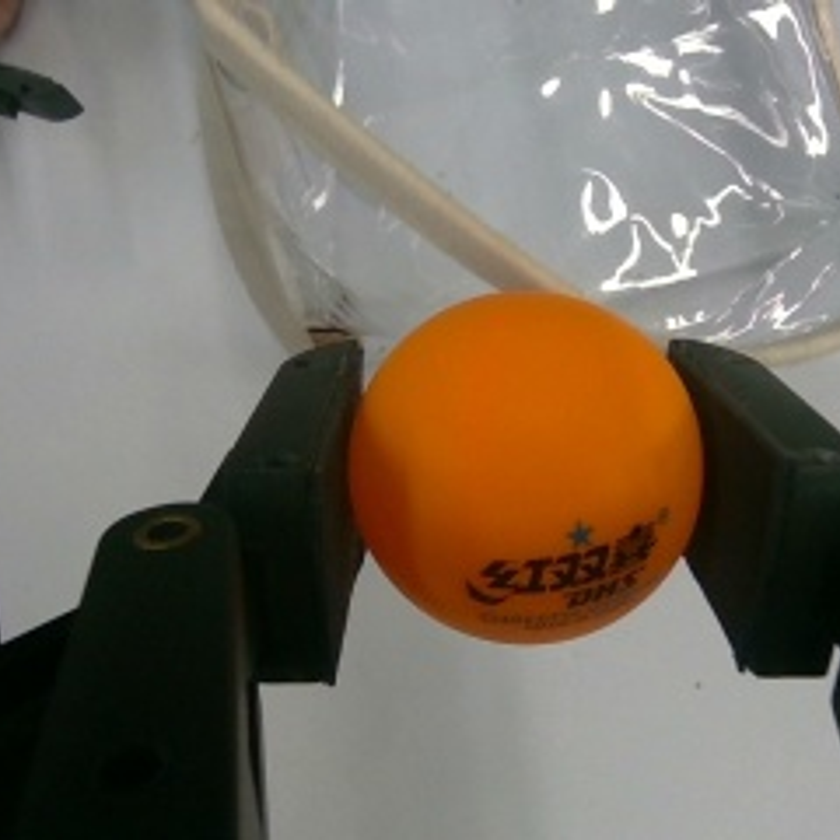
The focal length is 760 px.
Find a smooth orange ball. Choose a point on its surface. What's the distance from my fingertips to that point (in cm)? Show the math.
Where the fingertips would meet: pixel (520, 463), depth ≈ 11.2 cm
Smooth orange ball: pixel (526, 470), depth ≈ 8.2 cm
Forward = object depth - fingertip depth = 8.2 - 11.2 = -3.0 cm
Right of the fingertips ≈ -0.2 cm
Down from the fingertips ≈ -0.1 cm
Total distance = √(forward² + right² + down²) = √((-3.0)² + (-0.2)² + (-0.1)²) = 3.0 cm
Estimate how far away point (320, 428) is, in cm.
8.5
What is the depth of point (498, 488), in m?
0.08
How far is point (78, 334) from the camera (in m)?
0.34
